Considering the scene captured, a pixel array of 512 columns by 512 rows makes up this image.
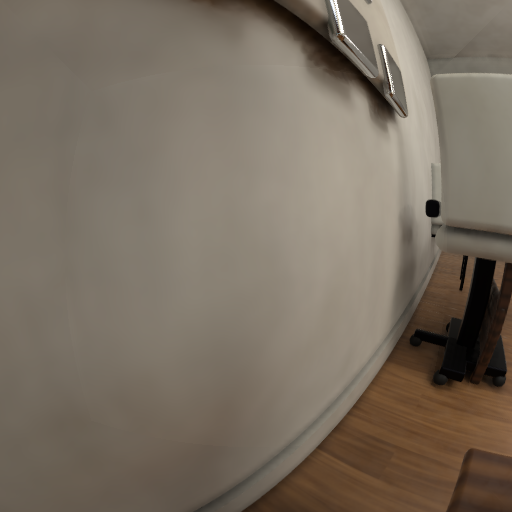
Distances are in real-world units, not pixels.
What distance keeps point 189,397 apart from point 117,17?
0.433 metres

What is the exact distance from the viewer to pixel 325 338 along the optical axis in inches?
18.79

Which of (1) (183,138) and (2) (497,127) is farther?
(2) (497,127)

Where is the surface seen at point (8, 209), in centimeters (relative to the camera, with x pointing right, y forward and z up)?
(-18.9, 11.4, 3.6)

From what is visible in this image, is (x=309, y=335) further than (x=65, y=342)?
Yes

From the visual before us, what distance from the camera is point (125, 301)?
0.197 m

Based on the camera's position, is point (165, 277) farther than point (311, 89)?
No

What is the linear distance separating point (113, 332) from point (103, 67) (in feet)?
0.800

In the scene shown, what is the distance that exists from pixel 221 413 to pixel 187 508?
0.887 ft

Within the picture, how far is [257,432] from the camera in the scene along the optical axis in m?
0.370

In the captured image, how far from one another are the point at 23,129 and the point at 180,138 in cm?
14.9

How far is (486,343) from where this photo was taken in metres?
0.590

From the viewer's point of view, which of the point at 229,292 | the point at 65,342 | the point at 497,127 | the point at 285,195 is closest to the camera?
the point at 65,342

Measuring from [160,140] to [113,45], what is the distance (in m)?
0.115

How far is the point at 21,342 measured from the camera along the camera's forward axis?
128 millimetres

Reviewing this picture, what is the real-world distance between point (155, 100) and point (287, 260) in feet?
0.868

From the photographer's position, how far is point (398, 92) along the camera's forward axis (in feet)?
1.555

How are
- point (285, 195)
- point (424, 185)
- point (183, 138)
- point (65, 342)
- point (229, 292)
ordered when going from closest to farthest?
point (65, 342) < point (183, 138) < point (229, 292) < point (285, 195) < point (424, 185)

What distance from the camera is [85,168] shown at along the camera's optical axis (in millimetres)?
156

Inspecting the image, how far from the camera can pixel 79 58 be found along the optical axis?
121 millimetres

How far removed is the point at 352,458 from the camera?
1.603 ft

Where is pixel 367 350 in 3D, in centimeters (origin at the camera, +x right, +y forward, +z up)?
(38.4, 73.6, -32.6)

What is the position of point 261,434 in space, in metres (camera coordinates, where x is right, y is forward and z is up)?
(0.011, 0.381, -0.343)
